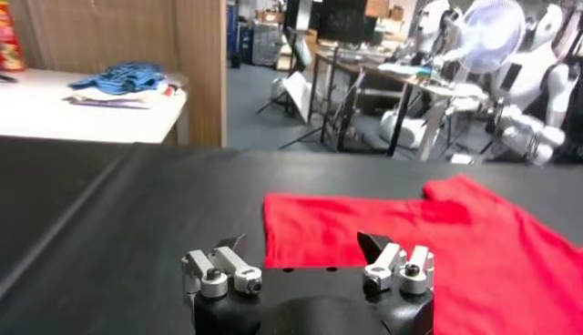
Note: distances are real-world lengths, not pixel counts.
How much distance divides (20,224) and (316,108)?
3240 millimetres

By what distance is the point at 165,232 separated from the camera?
0.404m

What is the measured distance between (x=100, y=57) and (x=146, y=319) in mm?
1260

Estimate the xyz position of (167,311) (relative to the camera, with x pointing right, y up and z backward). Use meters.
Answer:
(-0.127, -0.146, -0.302)

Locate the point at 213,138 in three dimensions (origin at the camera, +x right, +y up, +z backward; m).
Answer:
(-0.296, 0.111, -1.131)

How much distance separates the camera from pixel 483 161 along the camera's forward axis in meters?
2.237

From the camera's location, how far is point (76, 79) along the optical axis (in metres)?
0.984

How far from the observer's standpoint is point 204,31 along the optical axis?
3.318ft

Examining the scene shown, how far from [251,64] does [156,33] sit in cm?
484.1

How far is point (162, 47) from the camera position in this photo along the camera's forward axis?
1.230 m

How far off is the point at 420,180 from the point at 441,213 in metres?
0.130

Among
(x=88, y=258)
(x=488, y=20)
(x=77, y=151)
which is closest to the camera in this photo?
(x=88, y=258)

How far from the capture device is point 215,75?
1019mm

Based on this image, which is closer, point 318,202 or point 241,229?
point 241,229

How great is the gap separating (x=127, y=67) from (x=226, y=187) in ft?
2.293

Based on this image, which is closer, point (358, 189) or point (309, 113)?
point (358, 189)

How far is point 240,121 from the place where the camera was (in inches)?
125.47

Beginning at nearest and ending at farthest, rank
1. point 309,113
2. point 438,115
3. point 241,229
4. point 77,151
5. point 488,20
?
point 241,229
point 77,151
point 488,20
point 438,115
point 309,113

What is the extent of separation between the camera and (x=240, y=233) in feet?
1.382

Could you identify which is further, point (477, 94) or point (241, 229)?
point (477, 94)

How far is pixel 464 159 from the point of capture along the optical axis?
2.242 m

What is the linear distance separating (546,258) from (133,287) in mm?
560

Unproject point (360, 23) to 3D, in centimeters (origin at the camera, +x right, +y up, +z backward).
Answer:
(48.0, 101.6, -208.7)
